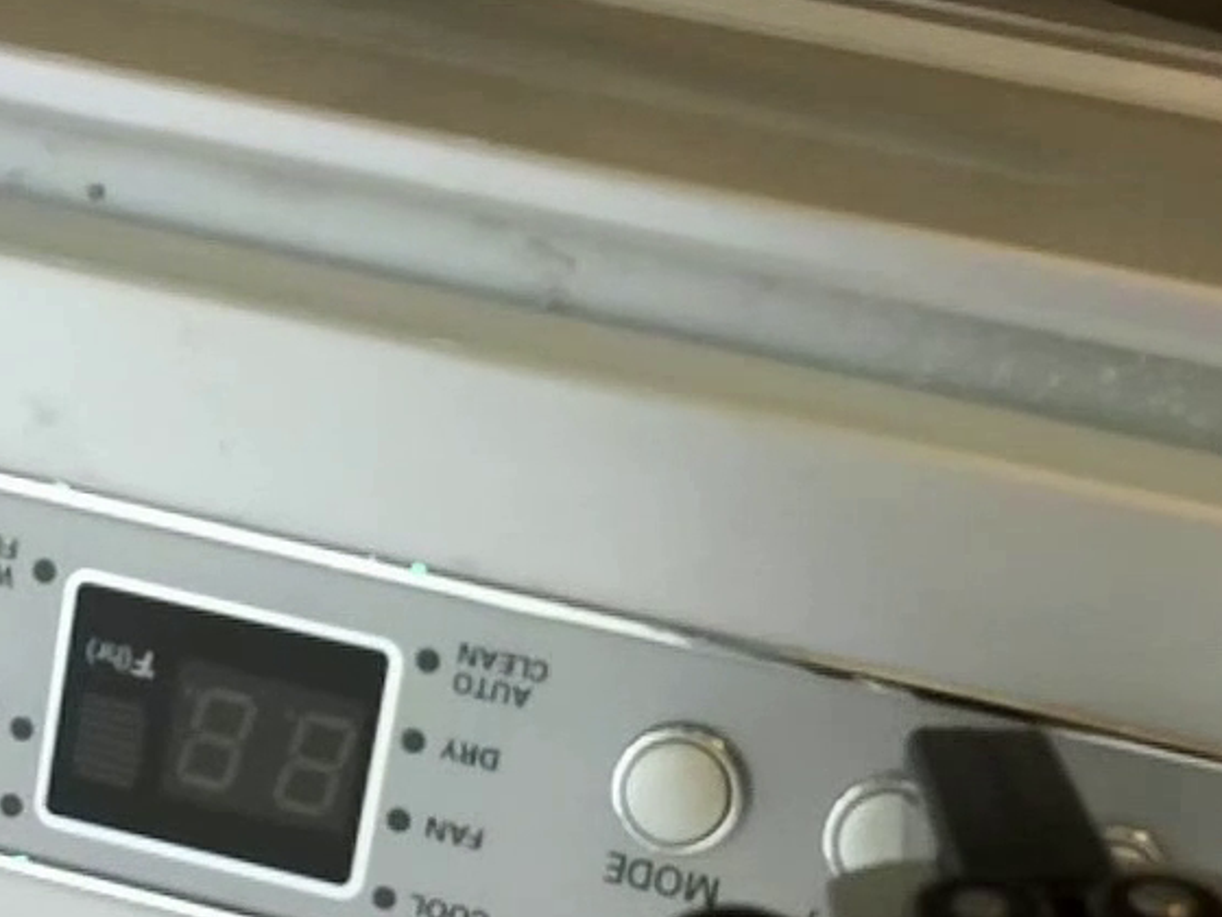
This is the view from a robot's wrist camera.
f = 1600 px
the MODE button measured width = 1.5 centimeters.
